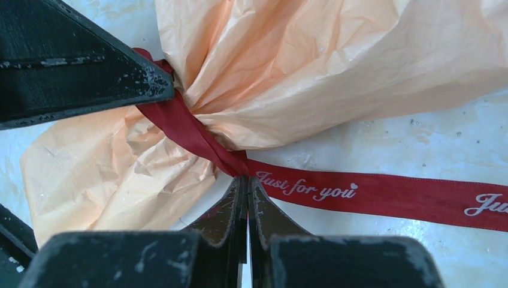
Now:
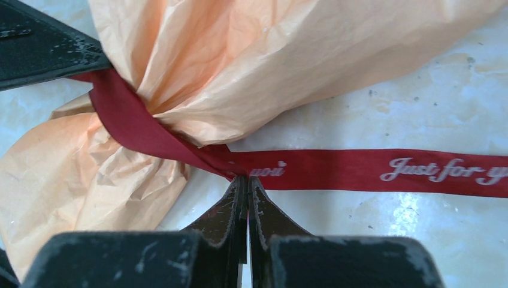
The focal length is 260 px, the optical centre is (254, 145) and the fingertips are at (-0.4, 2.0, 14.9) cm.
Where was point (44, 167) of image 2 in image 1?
[78, 147]
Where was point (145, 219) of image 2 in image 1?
[170, 211]
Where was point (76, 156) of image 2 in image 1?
[110, 140]
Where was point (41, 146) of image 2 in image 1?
[79, 127]
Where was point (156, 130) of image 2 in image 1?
[196, 128]
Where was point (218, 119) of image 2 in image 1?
[262, 127]
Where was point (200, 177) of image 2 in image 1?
[226, 178]
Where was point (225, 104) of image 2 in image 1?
[274, 115]
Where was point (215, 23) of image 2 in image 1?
[268, 34]
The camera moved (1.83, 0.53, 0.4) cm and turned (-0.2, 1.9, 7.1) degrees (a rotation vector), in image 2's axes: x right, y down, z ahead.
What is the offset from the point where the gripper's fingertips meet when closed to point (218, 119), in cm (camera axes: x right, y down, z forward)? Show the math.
Same point in image 1: (262, 127)
Lens distortion: small
With the camera's turn undone = (262, 127) rotated by (0.2, -1.9, -7.1) degrees = (251, 126)
Disparity in x = 251 - 218 = 33 px
Pixels from centre = 251 - 254 = -3 px
Depth = (focal length · move right - pixels from centre · move ahead) / disparity = (260 · 1.83 - (-3) · 0.4) / 33 = (475.8 - (-1.2)) / 33 = 477 / 33 = 14.5 cm
Right of the camera = (x - centre x) · depth / focal length = (218 - 254) · 14.5 / 260 = -2.0 cm
Down from the camera = (y - centre y) · depth / focal length = (119 - 145) · 14.5 / 260 = -1.4 cm
From the fingertips = (right, down, depth) - fingertips = (-2.0, -1.4, 14.5) - (-0.4, 2.0, 14.9) = (-1.6, -3.4, -0.4) cm
Is that point where the fingertips would close? no
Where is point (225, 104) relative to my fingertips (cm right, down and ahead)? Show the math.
Same point in image 1: (274, 115)
Lens distortion: small
With the camera's turn undone = (274, 115) rotated by (0.2, -1.9, -7.1) degrees = (261, 112)
Disparity in x = 261 - 225 = 36 px
Pixels from centre = 261 - 254 = 7 px
Depth = (focal length · move right - pixels from centre · move ahead) / disparity = (260 · 1.83 - 7 · 0.4) / 36 = (475.8 - 2.8) / 36 = 473 / 36 = 13.1 cm
Right of the camera = (x - centre x) · depth / focal length = (225 - 254) · 13.1 / 260 = -1.5 cm
Down from the camera = (y - centre y) · depth / focal length = (104 - 145) · 13.1 / 260 = -2.1 cm
From the fingertips = (right, down, depth) - fingertips = (-1.5, -2.1, 13.1) - (-0.4, 2.0, 14.9) = (-1.1, -4.1, -1.8) cm
Is that point where the fingertips would close? no
